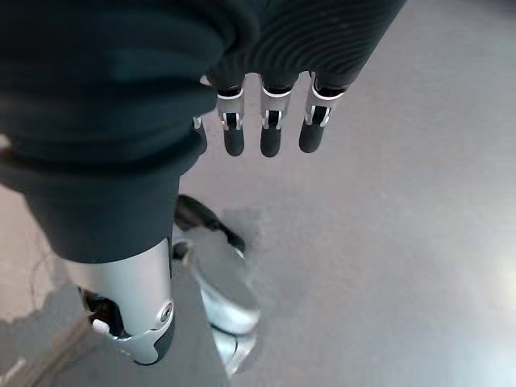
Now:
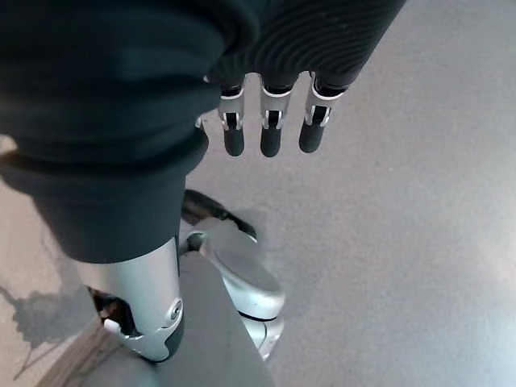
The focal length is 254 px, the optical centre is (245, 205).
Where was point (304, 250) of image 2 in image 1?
[290, 265]
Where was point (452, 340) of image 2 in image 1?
[427, 369]
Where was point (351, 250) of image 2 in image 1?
[336, 269]
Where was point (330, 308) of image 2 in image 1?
[309, 326]
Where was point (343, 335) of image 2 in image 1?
[319, 354]
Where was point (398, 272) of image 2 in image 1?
[381, 296]
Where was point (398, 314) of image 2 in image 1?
[377, 338]
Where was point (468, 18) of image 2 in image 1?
[476, 49]
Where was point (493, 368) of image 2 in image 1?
out of view
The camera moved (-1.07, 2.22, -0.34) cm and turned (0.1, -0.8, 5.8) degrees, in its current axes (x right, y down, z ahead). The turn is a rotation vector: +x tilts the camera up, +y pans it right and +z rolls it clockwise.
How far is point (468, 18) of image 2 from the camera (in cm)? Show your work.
Same point in image 1: (476, 49)
Lens distortion: small
With the camera's turn undone = (476, 49) rotated by (-0.1, 0.8, -5.8) degrees = (465, 25)
Shift in y = 25 - 18 = 7 px, too small to triangulate
Depth ≈ 64.4 cm
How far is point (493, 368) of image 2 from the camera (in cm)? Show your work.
Same point in image 1: out of view, so can't triangulate
Depth ≈ 52.3 cm
